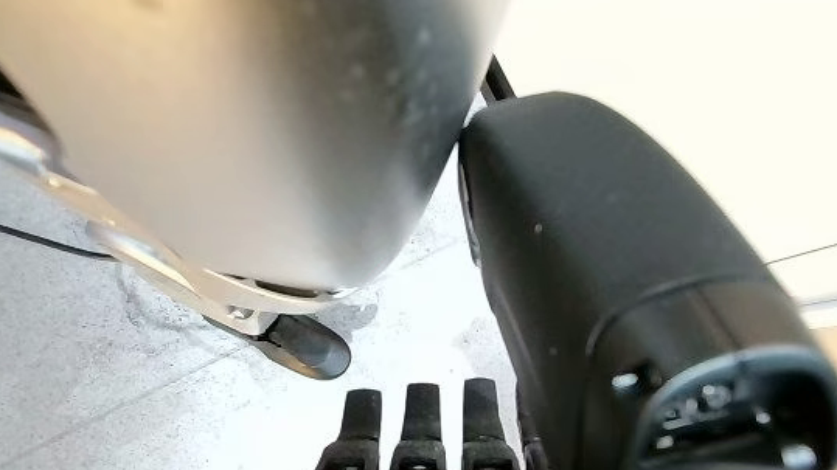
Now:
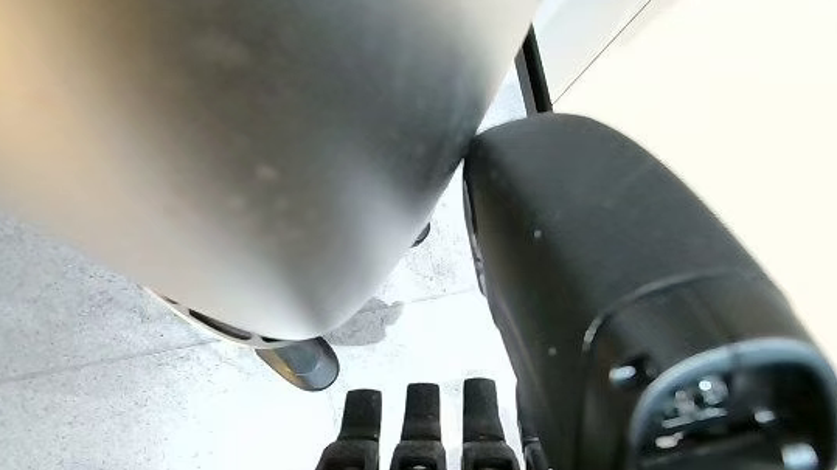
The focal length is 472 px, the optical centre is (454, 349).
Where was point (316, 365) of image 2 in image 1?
[328, 355]
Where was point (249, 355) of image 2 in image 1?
[261, 362]
